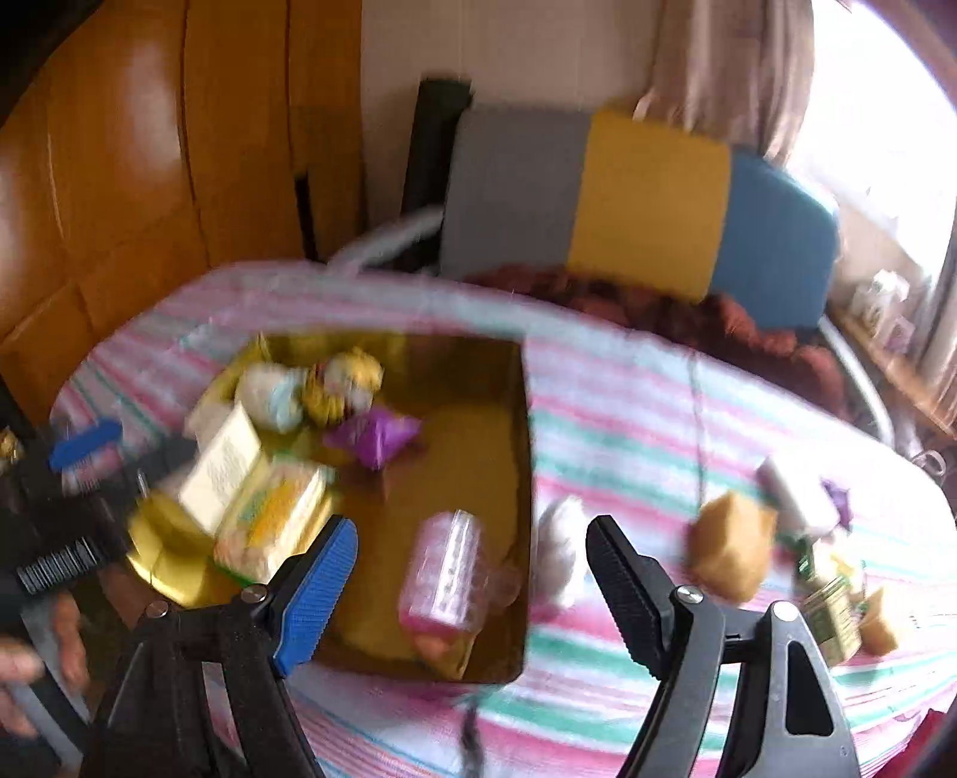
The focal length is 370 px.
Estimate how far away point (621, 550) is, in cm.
9.1
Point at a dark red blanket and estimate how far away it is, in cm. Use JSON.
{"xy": [716, 325], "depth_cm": 60.2}
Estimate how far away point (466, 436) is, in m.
0.305
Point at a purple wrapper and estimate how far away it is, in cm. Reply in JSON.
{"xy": [377, 433], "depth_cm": 26.6}
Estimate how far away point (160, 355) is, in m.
0.416
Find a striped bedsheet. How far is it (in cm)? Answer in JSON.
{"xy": [609, 392], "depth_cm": 35.3}
